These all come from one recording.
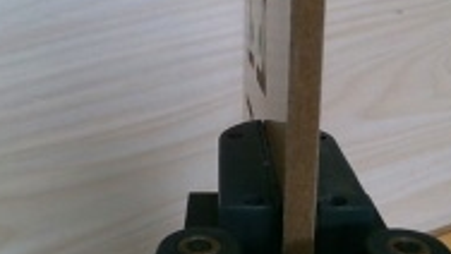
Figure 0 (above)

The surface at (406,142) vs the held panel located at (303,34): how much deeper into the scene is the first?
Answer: 24.9 centimetres
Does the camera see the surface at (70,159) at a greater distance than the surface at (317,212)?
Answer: Yes
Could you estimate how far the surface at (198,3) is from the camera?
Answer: 28.9 centimetres
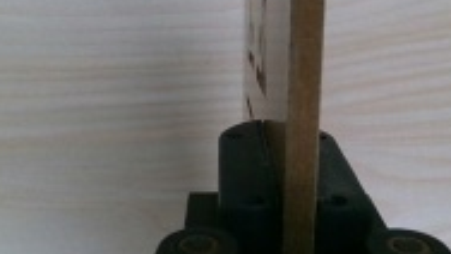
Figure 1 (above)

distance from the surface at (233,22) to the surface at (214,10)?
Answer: 1.0 centimetres
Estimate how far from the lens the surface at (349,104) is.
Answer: 25.0 centimetres
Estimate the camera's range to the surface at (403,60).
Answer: 25.6 centimetres
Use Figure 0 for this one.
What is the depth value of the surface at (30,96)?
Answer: 25.0 centimetres
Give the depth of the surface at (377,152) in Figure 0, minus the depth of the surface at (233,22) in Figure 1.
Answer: 7.0 centimetres
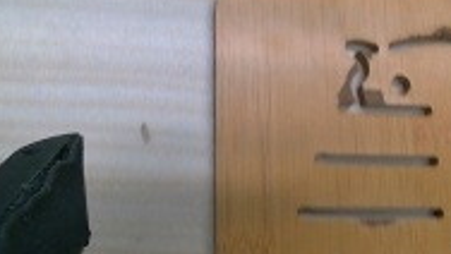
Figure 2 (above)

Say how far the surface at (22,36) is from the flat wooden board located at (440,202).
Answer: 12.9 centimetres
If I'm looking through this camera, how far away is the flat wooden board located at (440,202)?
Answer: 15.0 centimetres
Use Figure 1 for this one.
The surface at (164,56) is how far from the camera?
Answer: 23.4 centimetres
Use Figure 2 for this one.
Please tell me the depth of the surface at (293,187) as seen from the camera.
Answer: 14.6 centimetres
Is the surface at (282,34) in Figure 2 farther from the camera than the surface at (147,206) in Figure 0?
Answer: No
